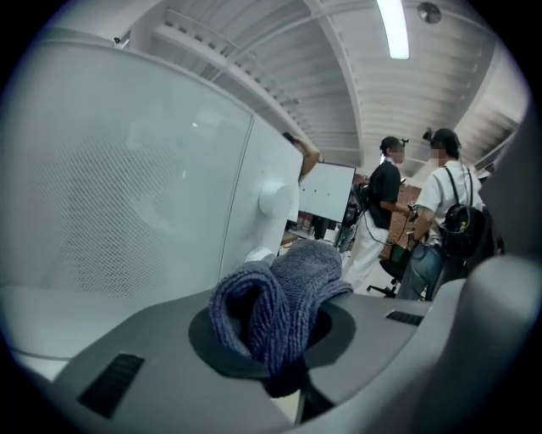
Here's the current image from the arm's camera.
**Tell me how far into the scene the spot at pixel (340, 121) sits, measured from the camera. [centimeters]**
222

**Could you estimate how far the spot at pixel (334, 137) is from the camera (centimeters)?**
293

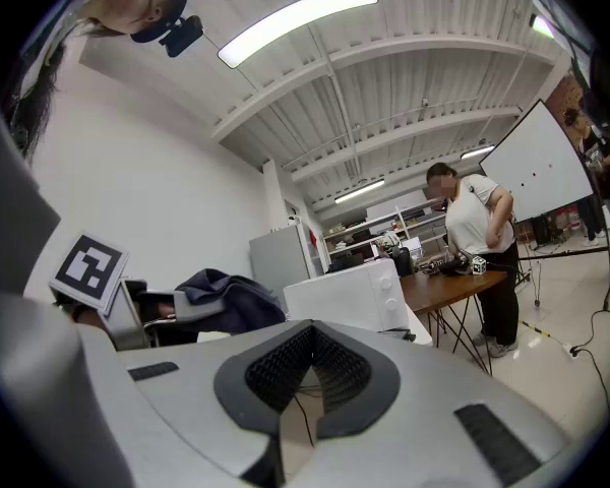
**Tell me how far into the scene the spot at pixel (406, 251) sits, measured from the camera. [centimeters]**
188

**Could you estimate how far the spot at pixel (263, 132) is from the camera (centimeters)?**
178

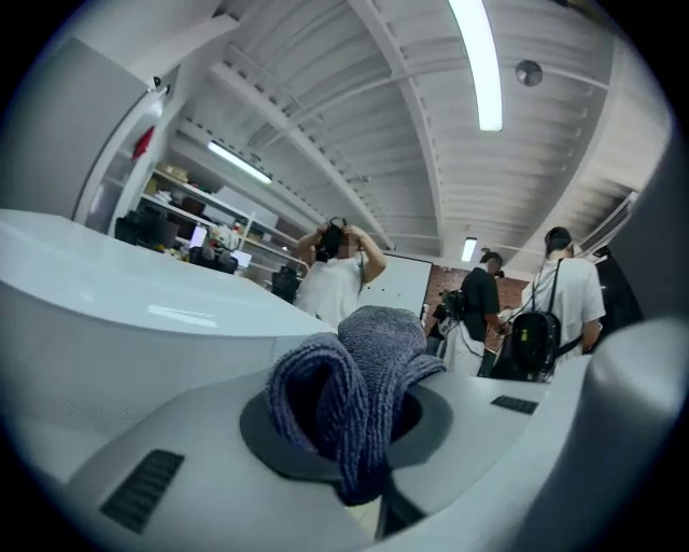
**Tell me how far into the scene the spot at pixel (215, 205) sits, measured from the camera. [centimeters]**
244

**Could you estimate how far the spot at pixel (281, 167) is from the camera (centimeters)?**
276

